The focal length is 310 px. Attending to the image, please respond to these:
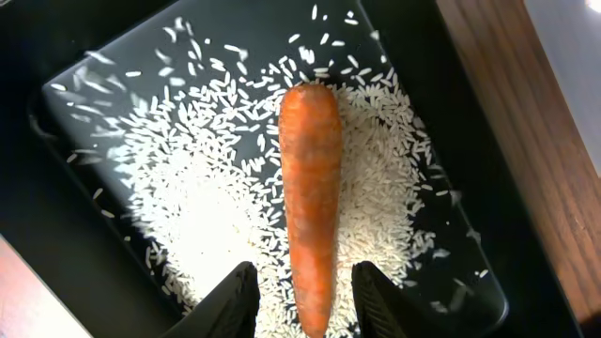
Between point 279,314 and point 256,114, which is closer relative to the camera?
point 256,114

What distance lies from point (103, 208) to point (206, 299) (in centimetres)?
11.6

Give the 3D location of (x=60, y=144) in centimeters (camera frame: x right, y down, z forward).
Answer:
(-11.9, -1.3, 14.8)

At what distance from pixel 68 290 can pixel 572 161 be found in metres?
0.260

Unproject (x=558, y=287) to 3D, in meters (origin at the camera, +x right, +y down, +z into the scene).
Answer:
(0.116, 0.054, 0.138)

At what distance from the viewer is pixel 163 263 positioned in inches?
6.44

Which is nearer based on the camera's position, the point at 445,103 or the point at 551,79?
the point at 445,103

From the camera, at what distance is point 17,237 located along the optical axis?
0.378 ft

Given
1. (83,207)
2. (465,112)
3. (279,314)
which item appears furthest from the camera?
(279,314)

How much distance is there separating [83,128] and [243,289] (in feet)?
0.402

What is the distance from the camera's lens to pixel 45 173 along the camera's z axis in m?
0.139

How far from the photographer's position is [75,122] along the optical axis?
0.147 metres

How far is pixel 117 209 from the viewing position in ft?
0.512

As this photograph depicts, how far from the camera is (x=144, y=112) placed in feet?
0.485

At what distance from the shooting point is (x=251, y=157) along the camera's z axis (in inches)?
6.11

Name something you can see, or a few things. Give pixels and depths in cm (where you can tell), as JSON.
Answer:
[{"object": "shallow black rectangular tray", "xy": [66, 188], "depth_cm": 14.6}, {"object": "carrot", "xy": [312, 216]}]

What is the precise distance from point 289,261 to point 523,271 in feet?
0.395

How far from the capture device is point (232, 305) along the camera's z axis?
0.247ft
